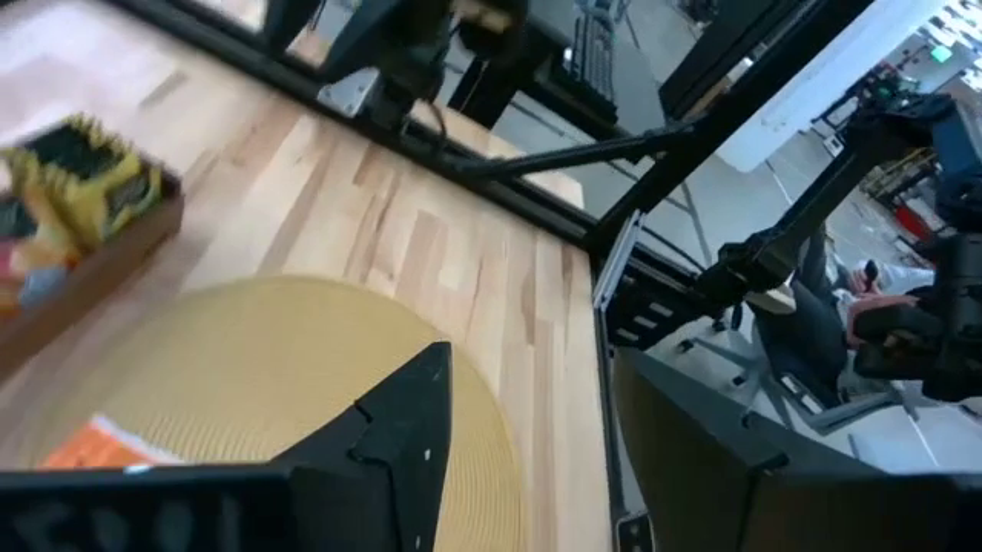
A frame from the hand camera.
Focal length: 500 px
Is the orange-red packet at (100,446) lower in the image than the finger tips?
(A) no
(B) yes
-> (B) yes
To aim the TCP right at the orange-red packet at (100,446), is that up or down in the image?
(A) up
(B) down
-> (B) down
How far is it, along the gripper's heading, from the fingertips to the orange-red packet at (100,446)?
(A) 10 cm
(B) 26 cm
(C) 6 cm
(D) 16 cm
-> (D) 16 cm
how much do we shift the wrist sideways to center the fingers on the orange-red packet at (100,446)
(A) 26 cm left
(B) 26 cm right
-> (A) 26 cm left
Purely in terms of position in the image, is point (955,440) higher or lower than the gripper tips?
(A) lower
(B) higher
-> (A) lower
